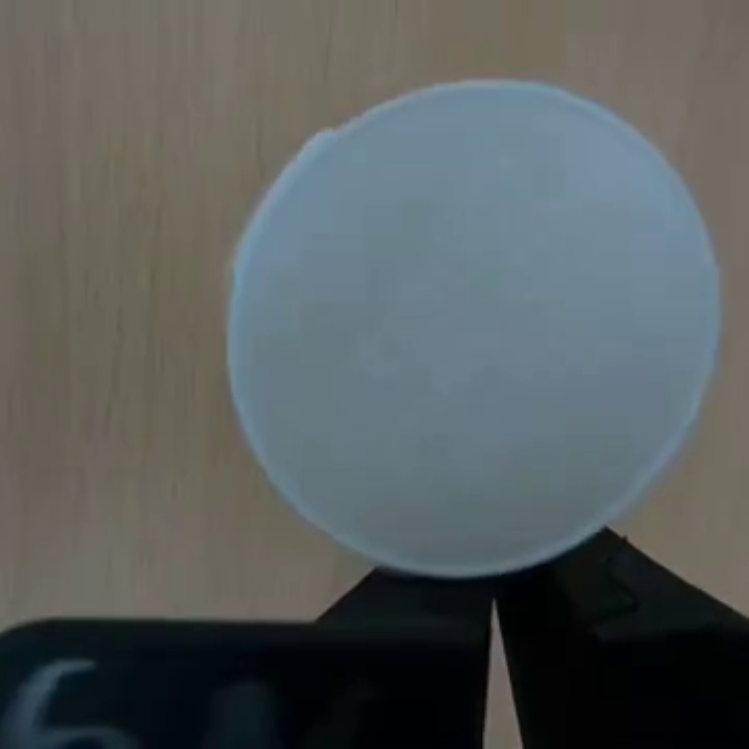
the white cap located at [477, 302] aperture needed ... 4.8 cm.
depth at the white cap located at [477, 302] ... 6.4 cm.
